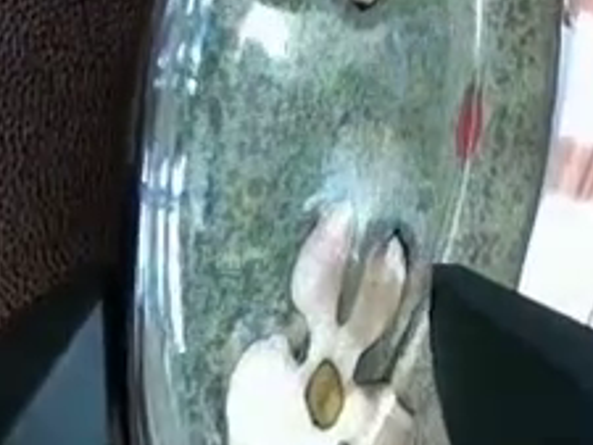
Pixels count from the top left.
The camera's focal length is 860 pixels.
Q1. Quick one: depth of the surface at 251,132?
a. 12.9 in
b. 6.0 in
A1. b.

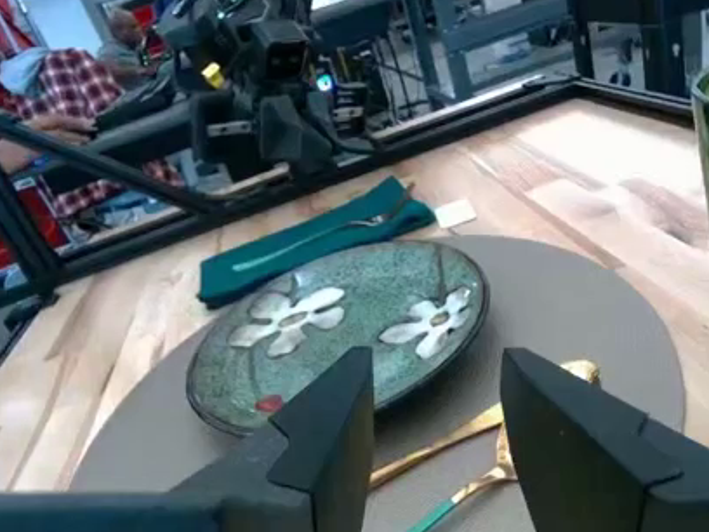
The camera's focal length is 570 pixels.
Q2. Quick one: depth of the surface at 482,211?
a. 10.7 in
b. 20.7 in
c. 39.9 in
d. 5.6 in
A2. b.

